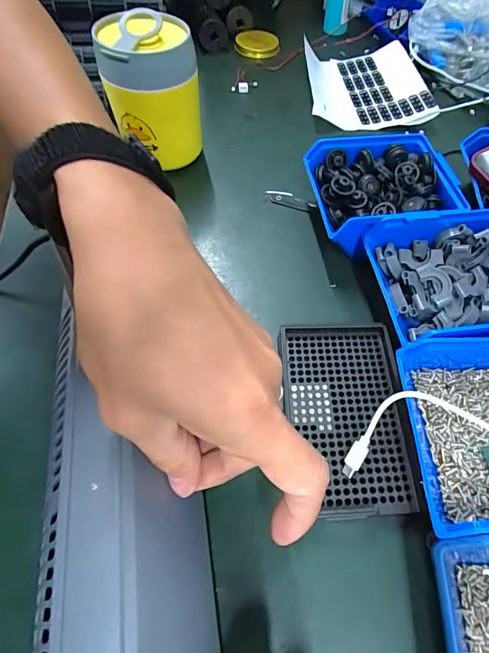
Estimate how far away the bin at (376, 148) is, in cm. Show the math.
Opposite edges: (323, 226), (450, 166)
Actual span ≈ 14.2 cm
Apparent span = √((450 − 323)² + (226 − 166)²) = 140 px
Focal length ≈ 390 px
Distance = focal length × actual span ÷ apparent span = 390 × 14.2 ÷ 140 = 39.6 cm
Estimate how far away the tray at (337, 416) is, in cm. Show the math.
Opposite edges: (329, 327), (361, 516)
Actual span ≈ 14.0 cm
Apparent span = √((361 − 329)² + (516 − 327)²) = 192 px
Distance = focal length × actual span ÷ apparent span = 390 × 14.0 ÷ 192 = 28.4 cm
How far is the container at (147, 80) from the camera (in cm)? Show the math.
Opposite edges: (135, 8), (170, 171)
Actual span ≈ 17.1 cm
Apparent span = √((170 − 135)² + (171 − 8)²) = 167 px
Distance = focal length × actual span ÷ apparent span = 390 × 17.1 ÷ 167 = 39.9 cm
